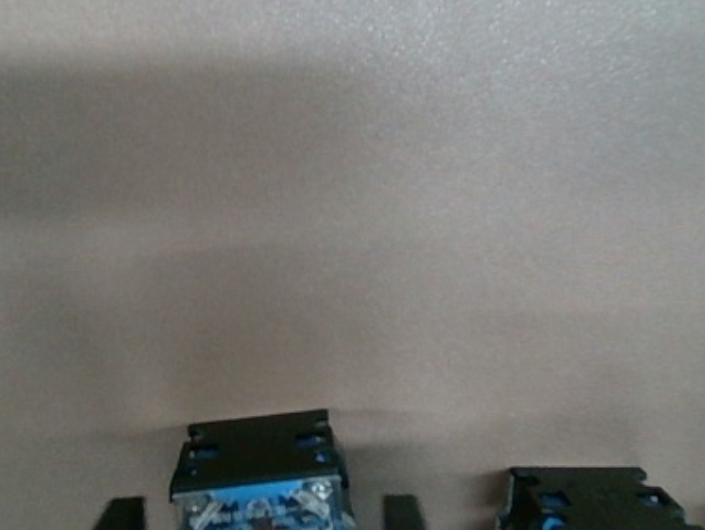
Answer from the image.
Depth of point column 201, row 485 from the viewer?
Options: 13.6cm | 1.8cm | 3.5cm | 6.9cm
13.6cm
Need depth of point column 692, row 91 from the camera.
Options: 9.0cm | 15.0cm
15.0cm
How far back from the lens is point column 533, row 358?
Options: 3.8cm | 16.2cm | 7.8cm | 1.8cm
16.2cm
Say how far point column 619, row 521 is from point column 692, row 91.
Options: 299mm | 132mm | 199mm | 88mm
88mm
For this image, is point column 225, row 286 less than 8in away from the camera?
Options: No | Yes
Yes
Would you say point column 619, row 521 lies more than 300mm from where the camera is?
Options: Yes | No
No
